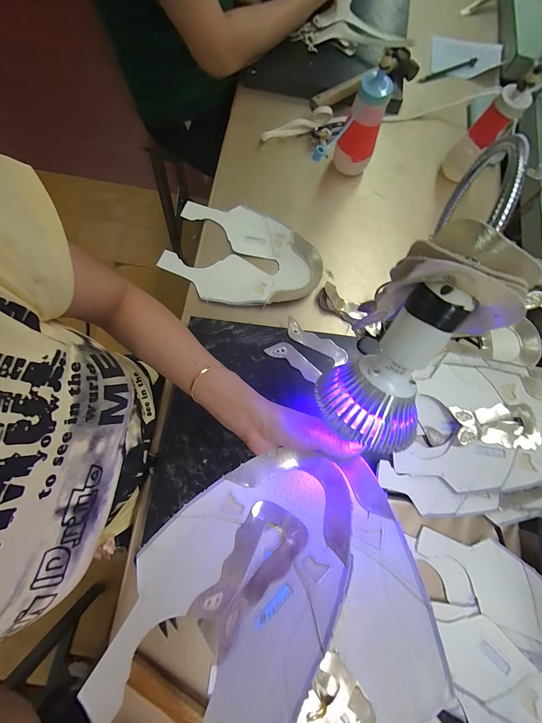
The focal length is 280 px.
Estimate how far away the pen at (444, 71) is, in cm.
56.7
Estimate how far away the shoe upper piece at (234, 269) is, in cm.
45.3
